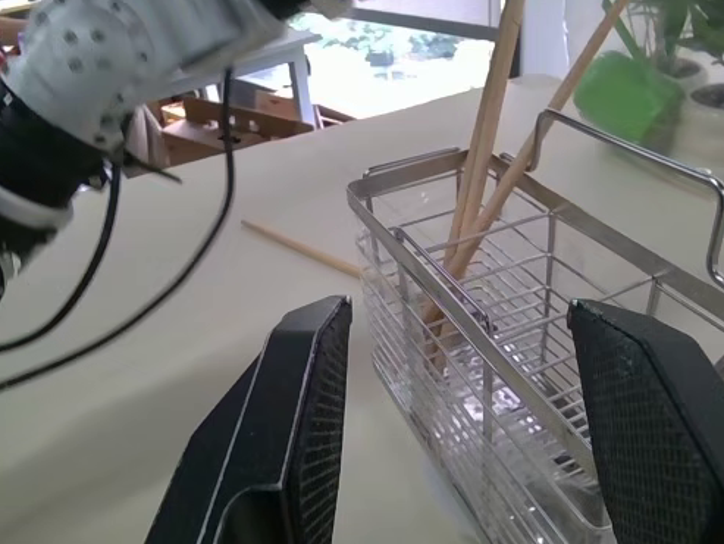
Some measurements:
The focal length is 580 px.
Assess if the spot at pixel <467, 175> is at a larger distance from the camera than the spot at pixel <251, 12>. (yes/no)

yes

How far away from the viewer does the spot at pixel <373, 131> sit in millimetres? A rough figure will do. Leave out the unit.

771

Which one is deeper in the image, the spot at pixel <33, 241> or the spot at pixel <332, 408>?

spot at pixel <33, 241>

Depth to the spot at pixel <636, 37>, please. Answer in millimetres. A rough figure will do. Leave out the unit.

553

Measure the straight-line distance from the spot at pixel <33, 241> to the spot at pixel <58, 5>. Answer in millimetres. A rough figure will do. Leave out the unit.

110

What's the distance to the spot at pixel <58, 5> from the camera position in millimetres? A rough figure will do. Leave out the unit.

249

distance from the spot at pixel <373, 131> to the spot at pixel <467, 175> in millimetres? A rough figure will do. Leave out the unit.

473

